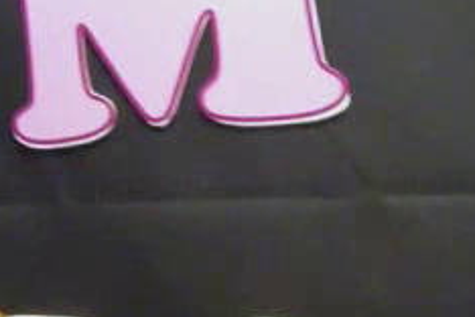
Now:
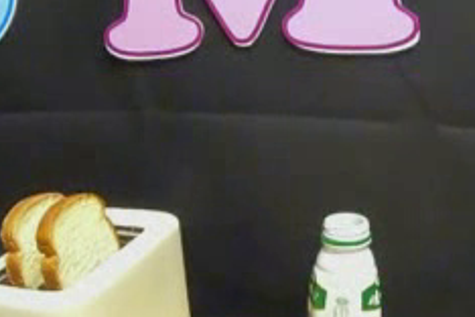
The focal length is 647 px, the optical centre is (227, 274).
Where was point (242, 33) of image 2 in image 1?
[156, 111]
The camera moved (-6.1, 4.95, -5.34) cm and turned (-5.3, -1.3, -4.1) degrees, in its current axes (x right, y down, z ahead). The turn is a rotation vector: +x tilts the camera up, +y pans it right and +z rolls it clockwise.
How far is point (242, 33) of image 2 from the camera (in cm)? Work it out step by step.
Match in image 1: (156, 111)
Lens distortion: too large to triangulate
Depth by eye ~ 69.9 cm
